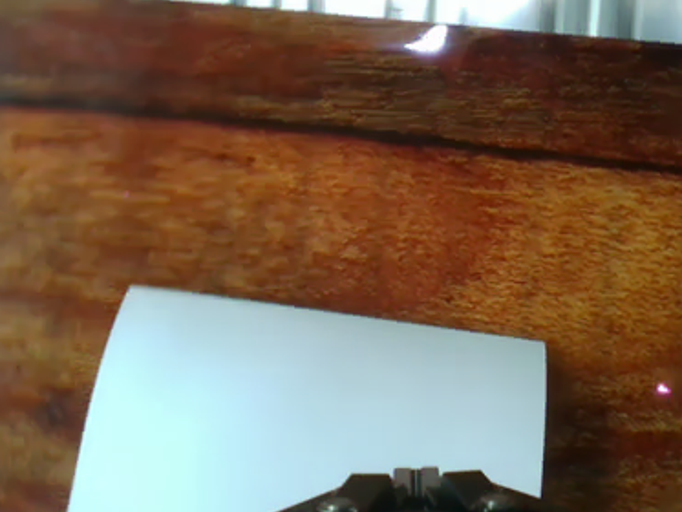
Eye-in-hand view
Input: Is the spot at pixel (251, 106) out past 200 millimeters from the camera? True or false?
Output: True.
Input: 200 millimeters: is the spot at pixel (253, 61) farther than that from the camera? True or false?
Output: True.
Input: Please compute the straight-line distance between the spot at pixel (251, 106) and the spot at pixel (260, 2).
Output: 53 millimeters.
Input: Camera-to-spot at pixel (432, 172) range?
Output: 416 millimeters.
